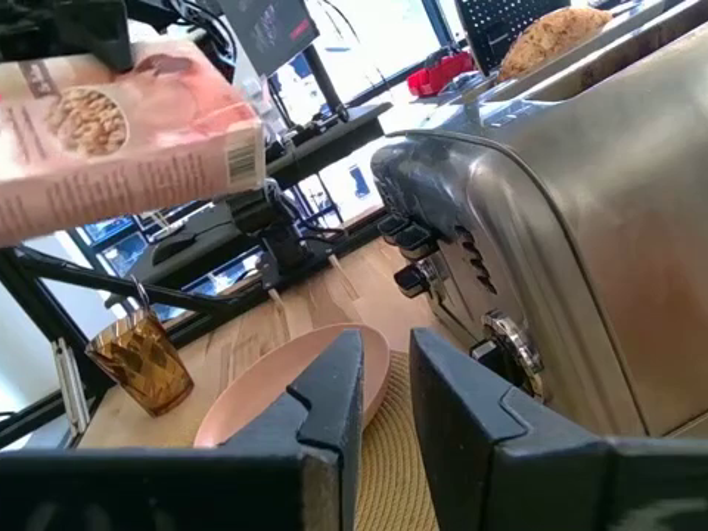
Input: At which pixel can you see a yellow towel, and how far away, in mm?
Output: I can't tell, because I don't see any yellow towel.
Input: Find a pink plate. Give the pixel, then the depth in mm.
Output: x=258, y=387, 469 mm
